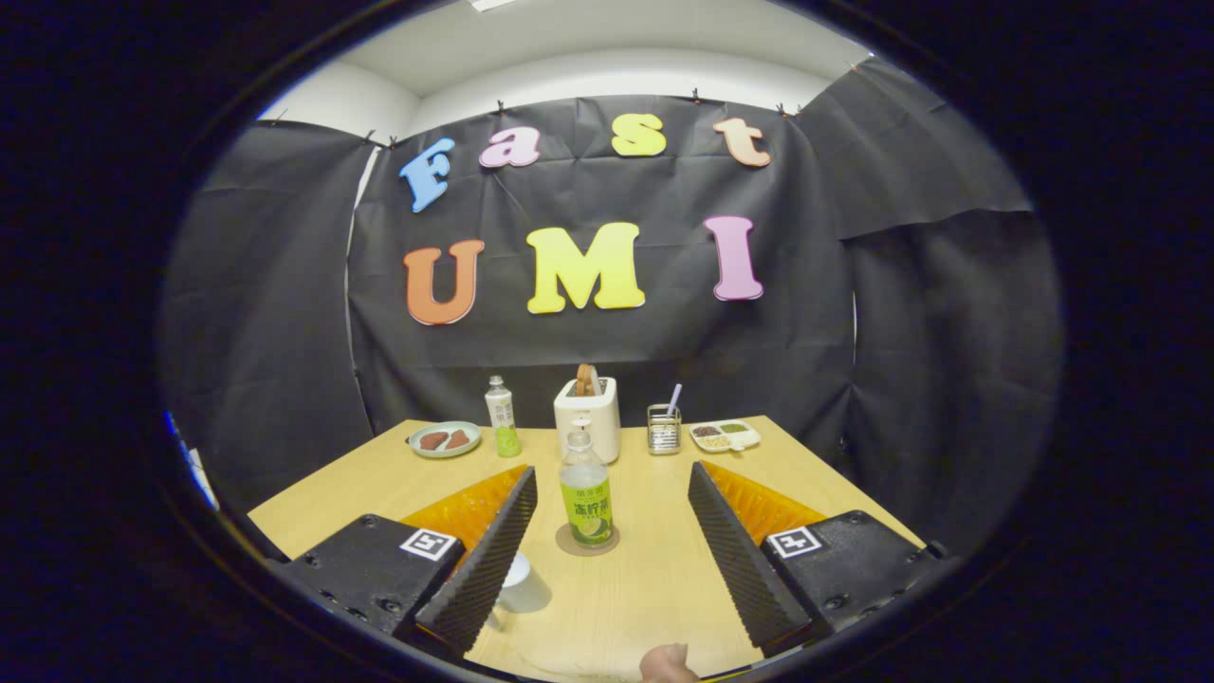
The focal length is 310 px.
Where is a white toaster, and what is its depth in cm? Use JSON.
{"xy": [588, 413], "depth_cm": 56.5}
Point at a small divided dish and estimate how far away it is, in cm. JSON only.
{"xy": [725, 435], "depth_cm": 64.2}
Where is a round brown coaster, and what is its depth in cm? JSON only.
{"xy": [568, 542], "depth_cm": 34.0}
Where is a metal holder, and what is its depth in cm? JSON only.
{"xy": [663, 427], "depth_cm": 61.1}
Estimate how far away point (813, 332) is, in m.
0.806
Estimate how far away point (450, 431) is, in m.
0.688
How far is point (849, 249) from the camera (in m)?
0.733
